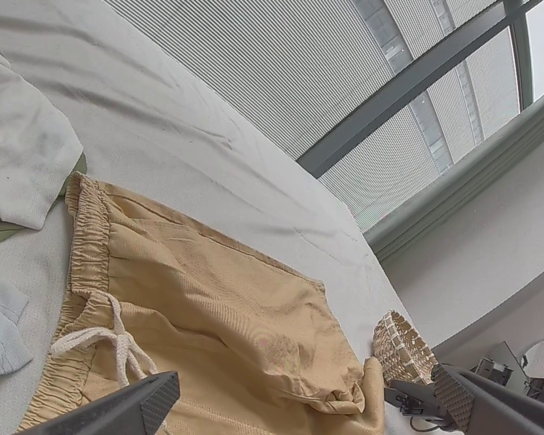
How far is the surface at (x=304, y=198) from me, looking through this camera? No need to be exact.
I'd say 38 inches.
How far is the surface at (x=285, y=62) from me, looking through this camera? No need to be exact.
I'd say 45 inches.
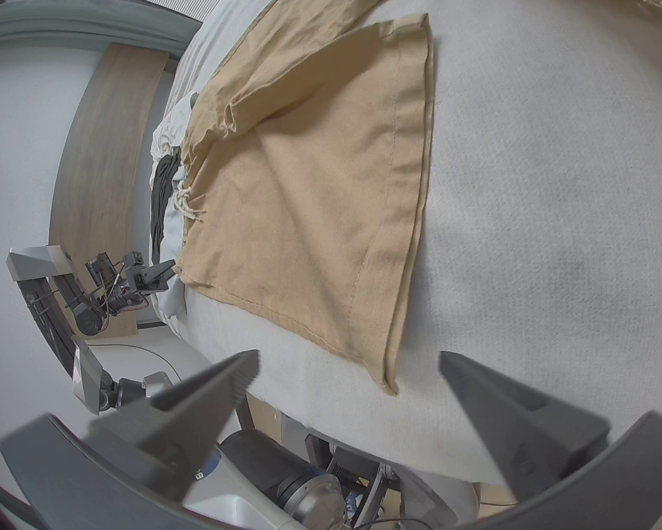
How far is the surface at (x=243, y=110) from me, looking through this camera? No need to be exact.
I'd say 7 inches.
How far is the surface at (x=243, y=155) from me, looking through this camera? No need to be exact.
I'd say 10 inches.
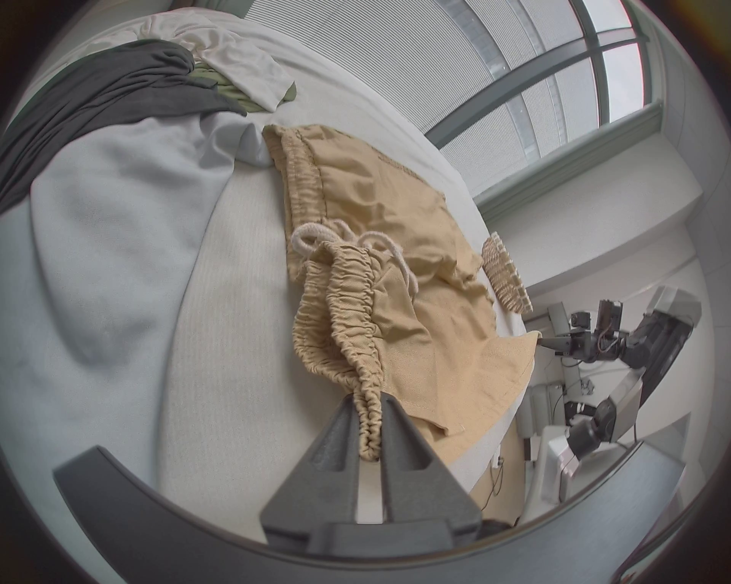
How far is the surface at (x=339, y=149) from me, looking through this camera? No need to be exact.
I'd say 8 inches.
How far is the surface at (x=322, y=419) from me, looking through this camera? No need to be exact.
I'd say 4 inches.
